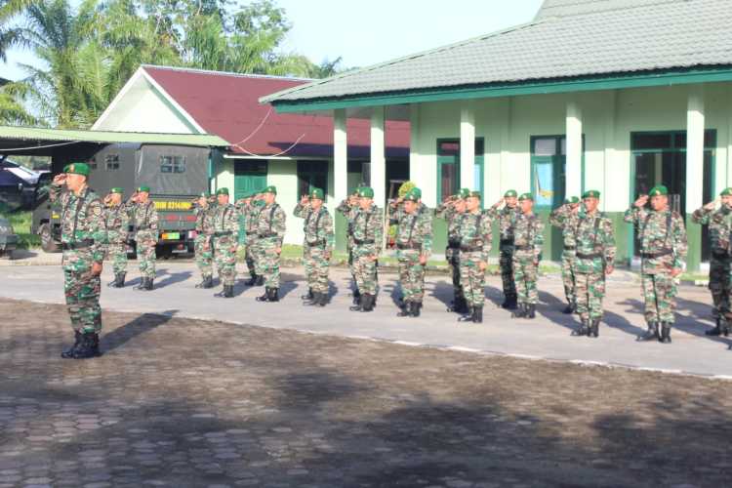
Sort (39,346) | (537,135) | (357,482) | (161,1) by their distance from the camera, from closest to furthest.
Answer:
(357,482) → (39,346) → (537,135) → (161,1)

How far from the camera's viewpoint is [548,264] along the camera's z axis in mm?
24828

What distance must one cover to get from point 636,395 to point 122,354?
18.9ft

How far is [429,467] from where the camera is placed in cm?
748

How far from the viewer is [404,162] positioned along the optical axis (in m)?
38.2

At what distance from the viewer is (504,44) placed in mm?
26766

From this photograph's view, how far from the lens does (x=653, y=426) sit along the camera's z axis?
29.2 feet

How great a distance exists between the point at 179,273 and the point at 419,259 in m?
9.44

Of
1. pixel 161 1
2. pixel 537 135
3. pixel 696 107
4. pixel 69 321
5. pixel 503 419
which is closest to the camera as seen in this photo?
pixel 503 419

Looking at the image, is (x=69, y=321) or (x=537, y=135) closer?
(x=69, y=321)

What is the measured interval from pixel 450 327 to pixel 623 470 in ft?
26.1

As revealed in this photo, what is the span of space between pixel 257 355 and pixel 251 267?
9441 mm

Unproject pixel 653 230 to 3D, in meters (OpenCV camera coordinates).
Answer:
(3.56, -0.16, 13.87)

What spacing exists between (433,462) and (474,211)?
848cm

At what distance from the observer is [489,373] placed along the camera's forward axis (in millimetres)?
11453

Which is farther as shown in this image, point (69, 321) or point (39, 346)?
point (69, 321)

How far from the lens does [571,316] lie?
16.8 m

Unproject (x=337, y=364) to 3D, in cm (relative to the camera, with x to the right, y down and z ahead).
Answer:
(-31, 129, 1202)

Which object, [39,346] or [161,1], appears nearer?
[39,346]

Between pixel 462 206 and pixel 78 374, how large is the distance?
693 cm

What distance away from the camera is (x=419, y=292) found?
16453 millimetres

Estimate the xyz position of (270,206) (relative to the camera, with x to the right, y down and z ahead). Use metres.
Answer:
(-1.62, -0.64, 19.08)

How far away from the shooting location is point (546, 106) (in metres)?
25.5
